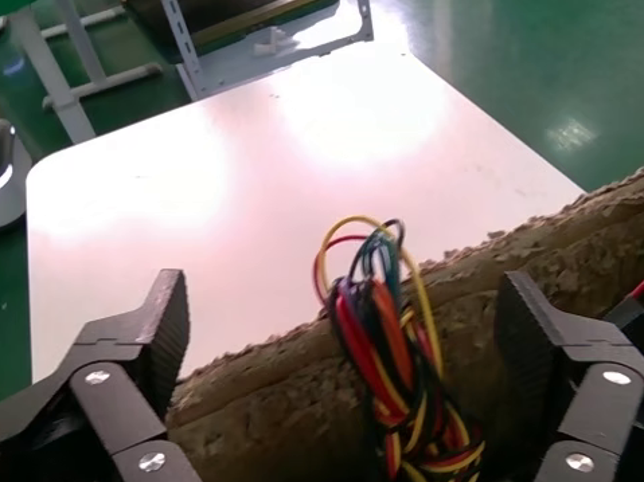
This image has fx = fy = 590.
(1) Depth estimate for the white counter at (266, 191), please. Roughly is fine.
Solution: 71 centimeters
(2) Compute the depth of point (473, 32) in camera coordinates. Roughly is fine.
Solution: 224 centimeters
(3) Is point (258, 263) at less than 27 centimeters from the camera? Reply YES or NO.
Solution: NO
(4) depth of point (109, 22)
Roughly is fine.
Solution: 310 centimeters
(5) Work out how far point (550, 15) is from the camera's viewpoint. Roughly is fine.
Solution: 221 centimeters
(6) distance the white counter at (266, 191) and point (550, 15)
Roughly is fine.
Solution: 191 centimeters
